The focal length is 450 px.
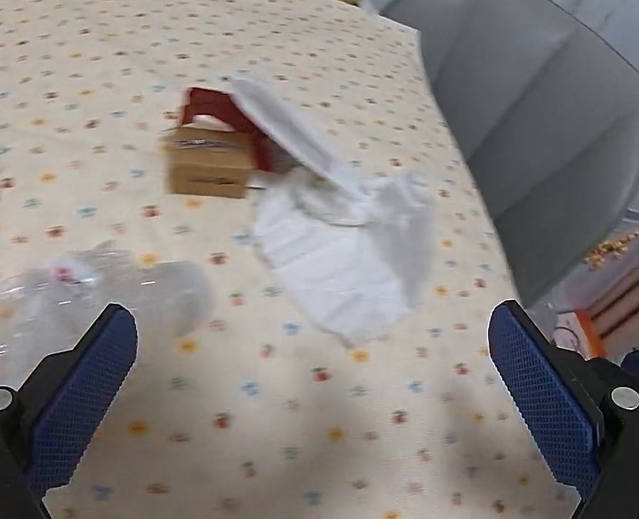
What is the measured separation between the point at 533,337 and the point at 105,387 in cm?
10.0

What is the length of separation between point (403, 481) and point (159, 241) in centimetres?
17.4

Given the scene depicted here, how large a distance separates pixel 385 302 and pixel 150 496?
162 mm

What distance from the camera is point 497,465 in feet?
0.715

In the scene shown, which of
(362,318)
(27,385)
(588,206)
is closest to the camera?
(27,385)

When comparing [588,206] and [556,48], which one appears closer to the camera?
[588,206]

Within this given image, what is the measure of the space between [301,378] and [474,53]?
1.931 ft

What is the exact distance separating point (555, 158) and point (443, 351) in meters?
0.435

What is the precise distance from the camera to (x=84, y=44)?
11.38 inches

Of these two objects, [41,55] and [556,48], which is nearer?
[41,55]

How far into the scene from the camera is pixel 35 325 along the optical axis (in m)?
0.171

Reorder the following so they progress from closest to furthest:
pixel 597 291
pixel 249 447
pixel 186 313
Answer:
1. pixel 249 447
2. pixel 186 313
3. pixel 597 291

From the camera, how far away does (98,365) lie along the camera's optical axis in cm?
9.1

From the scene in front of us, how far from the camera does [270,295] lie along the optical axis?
0.762 ft

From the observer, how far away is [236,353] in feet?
0.678

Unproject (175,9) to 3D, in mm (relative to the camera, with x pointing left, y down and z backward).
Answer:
(145, -245, -373)

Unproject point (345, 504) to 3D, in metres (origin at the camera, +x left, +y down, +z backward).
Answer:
(-0.012, 0.113, -0.180)

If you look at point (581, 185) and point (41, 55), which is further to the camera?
point (581, 185)

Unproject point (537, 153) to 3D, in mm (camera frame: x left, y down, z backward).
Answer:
(-314, -141, -569)

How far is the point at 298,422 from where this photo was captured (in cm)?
19.7

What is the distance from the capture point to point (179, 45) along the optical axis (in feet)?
1.109

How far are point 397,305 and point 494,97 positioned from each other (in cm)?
49.7

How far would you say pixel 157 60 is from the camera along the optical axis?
0.314 m
